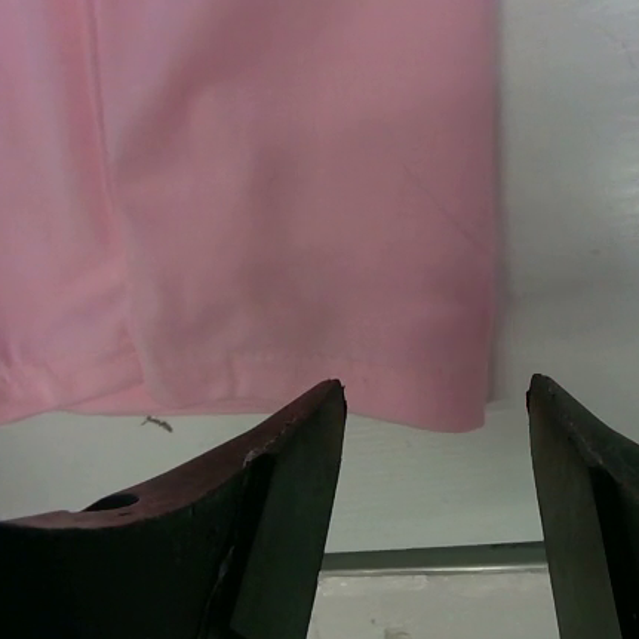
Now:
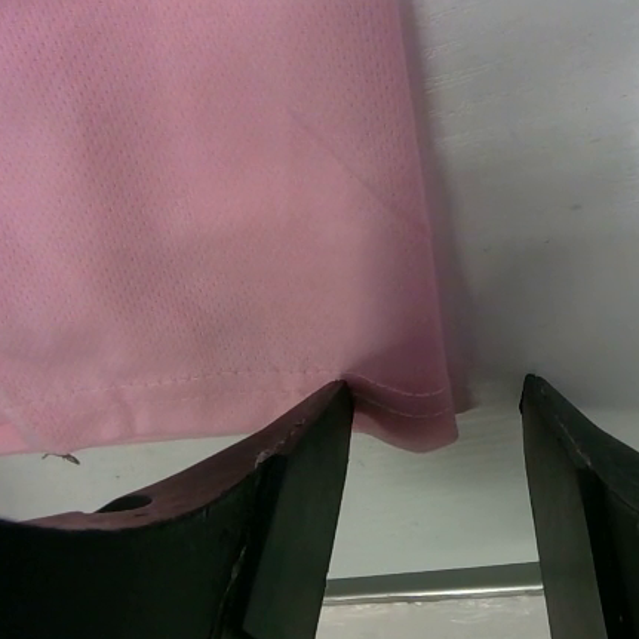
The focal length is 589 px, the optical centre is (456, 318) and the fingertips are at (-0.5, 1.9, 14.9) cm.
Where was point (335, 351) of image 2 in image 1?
[398, 346]
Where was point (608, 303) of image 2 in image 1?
[609, 324]
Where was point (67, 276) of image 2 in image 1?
[218, 271]
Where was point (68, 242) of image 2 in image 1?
[227, 246]
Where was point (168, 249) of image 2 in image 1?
[293, 257]
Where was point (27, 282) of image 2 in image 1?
[190, 272]
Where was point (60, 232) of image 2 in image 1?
[218, 237]
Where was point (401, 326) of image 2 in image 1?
[456, 328]
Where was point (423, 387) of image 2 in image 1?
[465, 378]
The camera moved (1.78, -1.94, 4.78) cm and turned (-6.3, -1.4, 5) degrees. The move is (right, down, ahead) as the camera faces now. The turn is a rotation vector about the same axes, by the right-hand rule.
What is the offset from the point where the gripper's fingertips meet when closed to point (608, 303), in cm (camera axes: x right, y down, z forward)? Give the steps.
Match in image 1: (609, 324)
Lens distortion: small
Corrected for the turn = (609, 324) rotated by (6.3, 1.4, -5) degrees = (623, 245)
Disparity in y = 245 − 303 = -58 px
Pixels from centre = 245 − 318 = -73 px
Depth = (focal length × move down − pixels from centre × move ahead) / disparity = (589 × (-1.94) − (-73) × 4.78) / (-58) = (-1142.66 − (-348.94)) / (-58) = -793.72 / (-58) = 13.7 cm
Right of the camera = (x − centre x) × depth / focal length = (608 − 456) × 13.7 / 589 = 3.5 cm
Down from the camera = (y − centre y) × depth / focal length = (303 − 318) × 13.7 / 589 = -0.3 cm
Offset = (right, down, depth) − fingertips = (3.5, -0.3, 13.7) − (-0.5, 1.9, 14.9) = (4.0, -2.2, -1.2) cm
Is that point where the fingertips would close? no
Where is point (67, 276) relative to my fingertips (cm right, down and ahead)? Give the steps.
Match in image 1: (218, 271)
Lens distortion: small
Corrected for the turn = (218, 271) rotated by (6.3, 1.4, -5) degrees = (226, 226)
Disparity in x = 226 − 67 = 159 px
Pixels from centre = 226 − 456 = -230 px
Depth = (focal length × move right − pixels from centre × move ahead) / disparity = (589 × 1.78 − (-230) × 4.78) / 159 = (1048.42 − (-1099.4)) / 159 = 2147.82 / 159 = 13.5 cm
Right of the camera ≈ -9.1 cm
Down from the camera ≈ -1.0 cm
Offset = (right, down, depth) − fingertips = (-9.1, -1.0, 13.5) − (-0.5, 1.9, 14.9) = (-8.6, -2.9, -1.4) cm
Is that point where the fingertips would close? no
